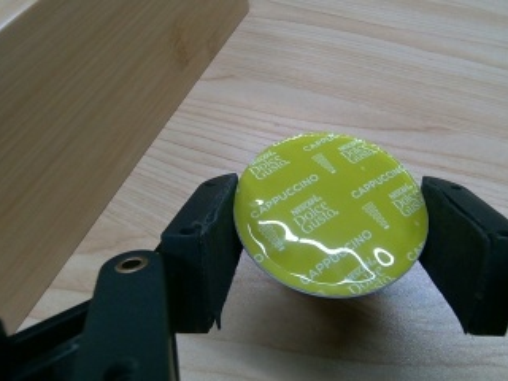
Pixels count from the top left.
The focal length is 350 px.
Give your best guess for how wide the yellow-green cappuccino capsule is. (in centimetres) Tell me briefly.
Close to 4.7 cm.
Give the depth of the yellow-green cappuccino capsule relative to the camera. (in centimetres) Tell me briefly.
8.2 cm, roughly.
